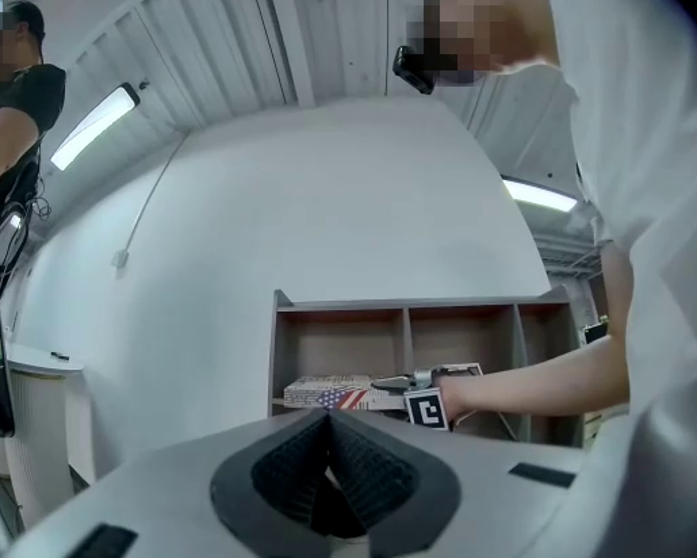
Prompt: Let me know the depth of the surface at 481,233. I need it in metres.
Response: I'd estimate 0.704 m.

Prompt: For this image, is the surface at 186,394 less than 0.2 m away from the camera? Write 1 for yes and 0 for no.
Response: 0

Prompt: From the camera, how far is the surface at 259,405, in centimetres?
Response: About 46.8 cm from the camera.

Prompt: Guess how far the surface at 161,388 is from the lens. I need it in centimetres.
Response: Roughly 47.0 cm.

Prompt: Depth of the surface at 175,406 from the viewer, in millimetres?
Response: Looks like 448 mm.

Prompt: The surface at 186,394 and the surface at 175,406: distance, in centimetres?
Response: ~6.7 cm

